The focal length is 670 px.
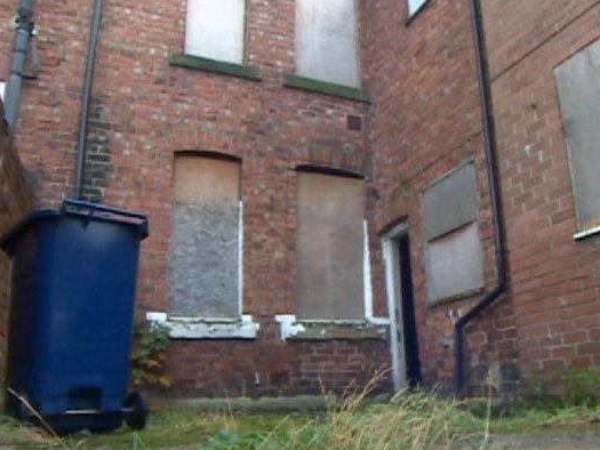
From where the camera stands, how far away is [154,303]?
853cm

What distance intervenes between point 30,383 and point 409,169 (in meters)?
5.59

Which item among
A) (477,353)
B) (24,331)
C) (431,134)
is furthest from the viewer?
(431,134)

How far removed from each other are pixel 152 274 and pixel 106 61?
2.95m

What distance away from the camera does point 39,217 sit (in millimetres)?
4743

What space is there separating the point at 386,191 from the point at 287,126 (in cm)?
172

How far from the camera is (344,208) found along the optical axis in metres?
9.70

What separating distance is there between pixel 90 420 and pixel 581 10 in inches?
196

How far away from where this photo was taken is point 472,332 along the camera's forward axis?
7.02 meters

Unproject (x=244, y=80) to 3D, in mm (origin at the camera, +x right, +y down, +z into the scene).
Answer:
(-774, -2066, 9722)

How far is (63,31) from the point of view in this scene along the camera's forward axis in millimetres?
9153

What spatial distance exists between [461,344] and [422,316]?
41.3 inches

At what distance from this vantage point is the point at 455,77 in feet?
25.5

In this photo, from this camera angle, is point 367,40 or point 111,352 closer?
point 111,352

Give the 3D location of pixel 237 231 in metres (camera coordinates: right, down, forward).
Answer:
(-0.81, 0.08, 9.14)

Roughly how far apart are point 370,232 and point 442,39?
2948 millimetres

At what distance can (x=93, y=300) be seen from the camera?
4739 millimetres

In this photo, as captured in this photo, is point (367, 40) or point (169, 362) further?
point (367, 40)

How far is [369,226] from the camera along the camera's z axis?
31.7ft

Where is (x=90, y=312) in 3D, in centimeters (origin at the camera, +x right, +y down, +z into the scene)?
(-138, 58, 471)

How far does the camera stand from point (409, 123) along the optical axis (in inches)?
351

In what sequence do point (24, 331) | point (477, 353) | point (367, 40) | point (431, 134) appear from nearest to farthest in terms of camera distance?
point (24, 331)
point (477, 353)
point (431, 134)
point (367, 40)

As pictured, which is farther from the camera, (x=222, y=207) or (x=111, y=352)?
(x=222, y=207)
